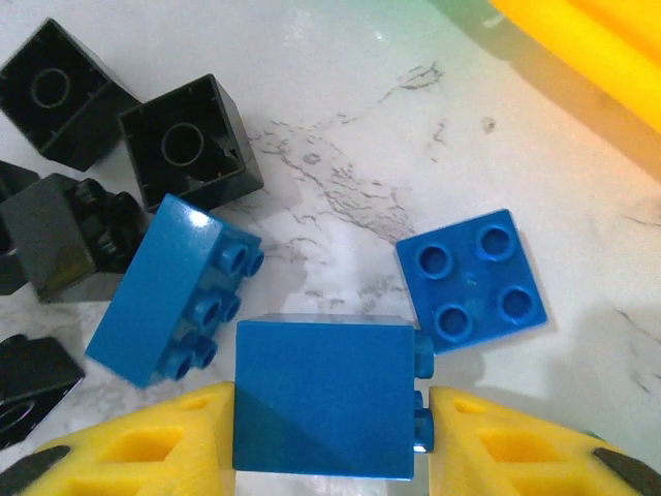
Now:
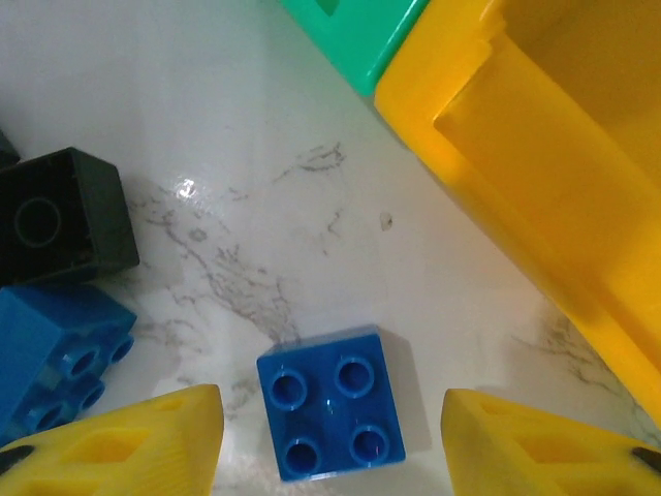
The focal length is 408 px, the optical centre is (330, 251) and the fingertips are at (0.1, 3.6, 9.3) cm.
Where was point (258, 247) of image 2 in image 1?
[370, 163]
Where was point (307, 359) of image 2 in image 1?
[444, 237]
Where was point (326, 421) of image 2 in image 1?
[469, 291]
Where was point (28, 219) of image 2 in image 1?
[173, 143]
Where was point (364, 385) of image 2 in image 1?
[505, 249]
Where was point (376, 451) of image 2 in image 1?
[523, 311]
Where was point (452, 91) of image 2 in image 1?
out of view
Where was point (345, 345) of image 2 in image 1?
[480, 219]
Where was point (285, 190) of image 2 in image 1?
[390, 109]
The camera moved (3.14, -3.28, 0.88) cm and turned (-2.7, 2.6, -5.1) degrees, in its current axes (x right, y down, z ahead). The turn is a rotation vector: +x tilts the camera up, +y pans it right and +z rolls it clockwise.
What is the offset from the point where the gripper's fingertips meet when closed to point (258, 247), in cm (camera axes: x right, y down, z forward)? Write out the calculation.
In image 1: (370, 163)
Lens distortion: small
Without the rotation = (370, 163) rotated by (2.7, -2.6, 5.1) degrees = (360, 146)
Disparity in x = 360 − 258 = 102 px
Pixels from centre = 360 − 330 = 30 px
Depth = (focal length × move right − pixels from centre × move ahead) / disparity = (408 × 3.14 − 30 × 0.88) / 102 = (1281.12 − 26.4) / 102 = 1254.72 / 102 = 12.3 cm
Right of the camera = (x − centre x) × depth / focal length = (258 − 330) × 12.3 / 408 = -2.2 cm
Down from the camera = (y − centre y) × depth / focal length = (247 − 251) × 12.3 / 408 = -0.1 cm
Offset = (right, down, depth) − fingertips = (-2.2, -0.1, 12.3) − (0.1, 3.6, 9.3) = (-2.3, -3.7, 3.0) cm
Between the fingers? no
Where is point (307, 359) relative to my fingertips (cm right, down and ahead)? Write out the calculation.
In image 1: (444, 237)
Lens distortion: small
Without the rotation = (444, 237) rotated by (2.7, -2.6, 5.1) degrees = (426, 227)
Disparity in y = 227 − 359 = -132 px
Pixels from centre = 227 − 251 = -24 px
Depth = (focal length × move down − pixels from centre × move ahead) / disparity = (408 × (-3.28) − (-24) × 0.88) / (-132) = (-1338.24 − (-21.12)) / (-132) = -1317.12 / (-132) = 10.0 cm
Right of the camera = (x − centre x) × depth / focal length = (307 − 330) × 10.0 / 408 = -0.6 cm
Down from the camera = (y − centre y) × depth / focal length = (359 − 251) × 10.0 / 408 = 2.6 cm
Offset = (right, down, depth) − fingertips = (-0.6, 2.6, 10.0) − (0.1, 3.6, 9.3) = (-0.7, -1.0, 0.7) cm
Between the fingers? maybe
